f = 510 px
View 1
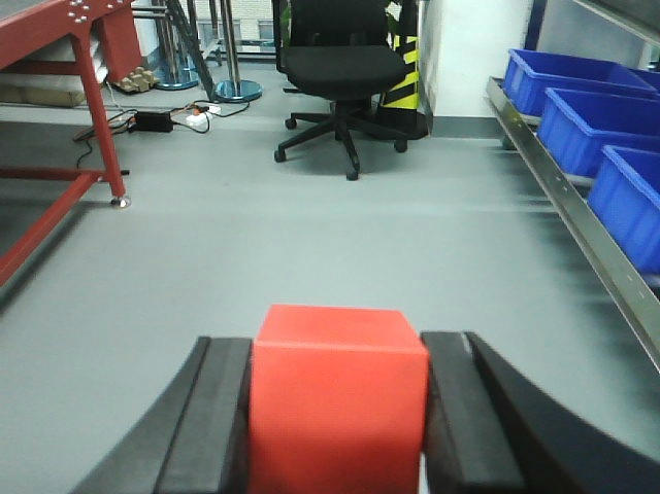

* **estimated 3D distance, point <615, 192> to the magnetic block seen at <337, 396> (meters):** 1.38
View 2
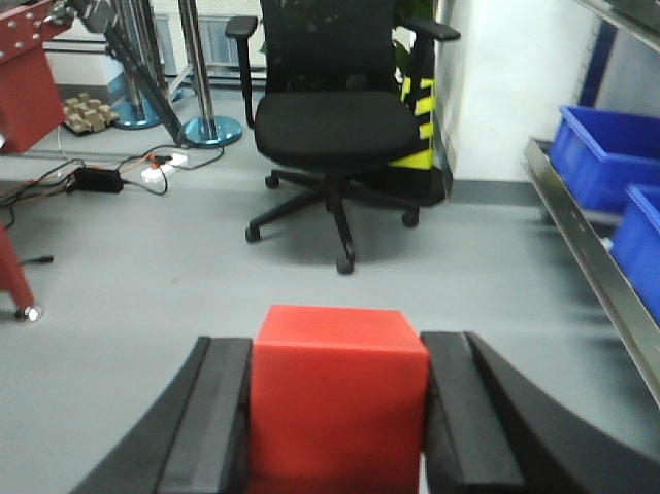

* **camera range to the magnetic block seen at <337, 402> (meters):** 0.10
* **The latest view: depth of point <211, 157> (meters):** 2.31
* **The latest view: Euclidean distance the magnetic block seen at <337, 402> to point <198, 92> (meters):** 2.40
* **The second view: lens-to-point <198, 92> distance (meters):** 2.32
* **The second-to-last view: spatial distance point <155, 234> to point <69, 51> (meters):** 0.68
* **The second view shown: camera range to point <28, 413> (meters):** 1.20
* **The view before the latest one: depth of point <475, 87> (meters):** 2.41
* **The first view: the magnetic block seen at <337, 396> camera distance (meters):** 0.09
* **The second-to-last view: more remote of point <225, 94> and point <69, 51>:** point <225, 94>
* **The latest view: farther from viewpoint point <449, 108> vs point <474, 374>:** point <449, 108>
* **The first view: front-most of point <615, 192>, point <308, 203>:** point <615, 192>
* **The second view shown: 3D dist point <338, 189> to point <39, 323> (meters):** 0.98
